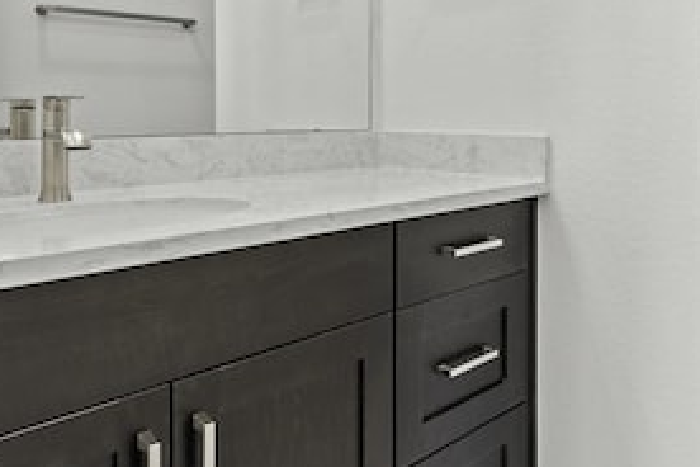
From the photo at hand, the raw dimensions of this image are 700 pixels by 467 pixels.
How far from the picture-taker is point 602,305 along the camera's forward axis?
4.51 feet

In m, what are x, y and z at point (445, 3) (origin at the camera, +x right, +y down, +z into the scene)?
(0.23, -0.56, 1.63)

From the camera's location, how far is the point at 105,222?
123 cm

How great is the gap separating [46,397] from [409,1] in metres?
1.21

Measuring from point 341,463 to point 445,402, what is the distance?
244 mm

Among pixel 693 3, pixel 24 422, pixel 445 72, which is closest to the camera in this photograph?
pixel 24 422

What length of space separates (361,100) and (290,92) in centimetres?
19

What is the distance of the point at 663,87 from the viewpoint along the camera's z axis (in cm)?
119

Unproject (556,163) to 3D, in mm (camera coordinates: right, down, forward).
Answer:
(442, -146, 1421)

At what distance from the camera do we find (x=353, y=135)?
186cm

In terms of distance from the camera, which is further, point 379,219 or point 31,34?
point 31,34

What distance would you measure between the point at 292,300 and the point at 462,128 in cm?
72

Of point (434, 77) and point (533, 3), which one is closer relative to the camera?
point (533, 3)

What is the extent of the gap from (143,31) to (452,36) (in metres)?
0.68

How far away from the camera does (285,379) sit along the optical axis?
1.12m

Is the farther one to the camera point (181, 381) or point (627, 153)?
point (627, 153)

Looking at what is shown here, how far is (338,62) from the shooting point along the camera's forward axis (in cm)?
182

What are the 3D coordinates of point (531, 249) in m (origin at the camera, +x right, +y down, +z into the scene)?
(0.40, 0.04, 1.49)

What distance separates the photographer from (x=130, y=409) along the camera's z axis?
1.00 metres

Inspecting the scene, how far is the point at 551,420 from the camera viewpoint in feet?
4.98

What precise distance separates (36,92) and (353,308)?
78 centimetres

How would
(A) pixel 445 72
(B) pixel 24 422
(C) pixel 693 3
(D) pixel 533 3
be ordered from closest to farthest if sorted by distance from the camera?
(B) pixel 24 422
(C) pixel 693 3
(D) pixel 533 3
(A) pixel 445 72

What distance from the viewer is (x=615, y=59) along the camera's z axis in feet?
4.16
